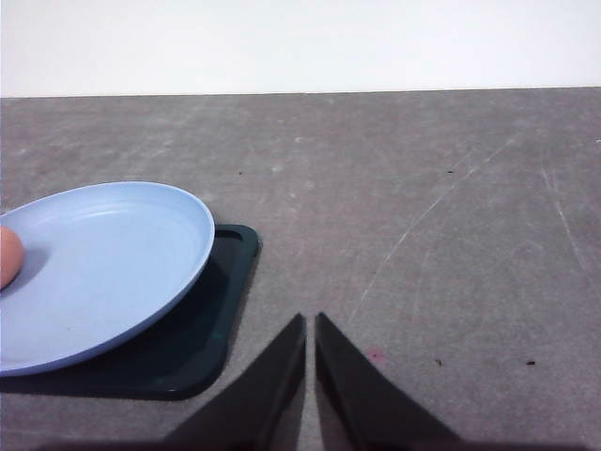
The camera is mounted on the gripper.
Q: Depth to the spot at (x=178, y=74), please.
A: 68 centimeters
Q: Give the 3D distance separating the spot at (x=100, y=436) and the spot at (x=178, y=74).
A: 59 centimeters
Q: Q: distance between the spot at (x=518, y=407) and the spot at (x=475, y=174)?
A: 27 centimeters
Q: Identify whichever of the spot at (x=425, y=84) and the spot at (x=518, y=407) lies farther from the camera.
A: the spot at (x=425, y=84)
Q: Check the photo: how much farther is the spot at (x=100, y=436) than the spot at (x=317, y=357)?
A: 12 centimeters
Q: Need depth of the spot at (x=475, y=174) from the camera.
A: 44 centimeters
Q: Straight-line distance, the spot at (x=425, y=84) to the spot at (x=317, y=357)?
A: 65 centimeters
